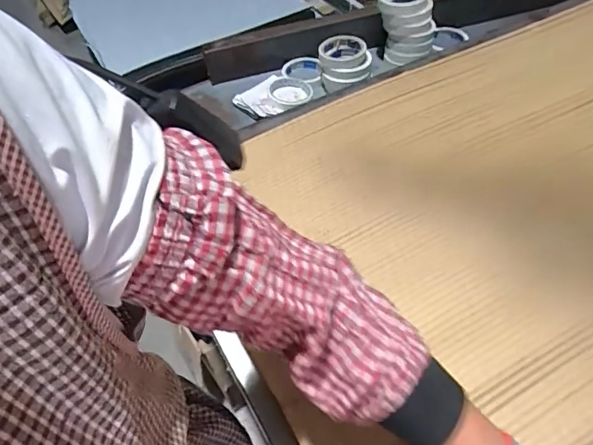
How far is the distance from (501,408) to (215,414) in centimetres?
28.1

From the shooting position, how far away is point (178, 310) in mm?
254

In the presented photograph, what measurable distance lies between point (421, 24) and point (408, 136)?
35.4 cm

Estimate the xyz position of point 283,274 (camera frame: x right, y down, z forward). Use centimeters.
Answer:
(-0.8, 3.1, 27.3)

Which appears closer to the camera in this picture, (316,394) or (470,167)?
(316,394)

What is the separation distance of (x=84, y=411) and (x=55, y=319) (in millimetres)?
54

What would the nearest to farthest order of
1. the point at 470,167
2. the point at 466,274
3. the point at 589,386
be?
1. the point at 589,386
2. the point at 466,274
3. the point at 470,167

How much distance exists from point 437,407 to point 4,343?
29.8cm

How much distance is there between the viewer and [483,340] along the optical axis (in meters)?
0.50

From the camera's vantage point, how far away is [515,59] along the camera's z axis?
837 mm

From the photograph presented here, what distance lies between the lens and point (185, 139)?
254 mm

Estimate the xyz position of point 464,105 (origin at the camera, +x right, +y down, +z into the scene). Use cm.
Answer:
(27.0, -19.0, 75.9)

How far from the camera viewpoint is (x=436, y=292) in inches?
21.47

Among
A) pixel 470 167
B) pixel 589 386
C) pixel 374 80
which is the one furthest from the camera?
pixel 374 80

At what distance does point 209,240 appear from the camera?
0.748 feet

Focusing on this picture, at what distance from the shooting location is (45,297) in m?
0.17

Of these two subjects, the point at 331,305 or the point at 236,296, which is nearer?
the point at 236,296

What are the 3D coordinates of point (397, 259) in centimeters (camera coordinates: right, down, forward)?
(12.6, 4.6, 58.2)

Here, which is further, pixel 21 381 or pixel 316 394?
pixel 316 394

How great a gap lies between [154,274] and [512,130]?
662 mm

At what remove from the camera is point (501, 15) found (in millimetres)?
1083

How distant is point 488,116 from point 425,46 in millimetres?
322

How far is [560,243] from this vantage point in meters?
0.56
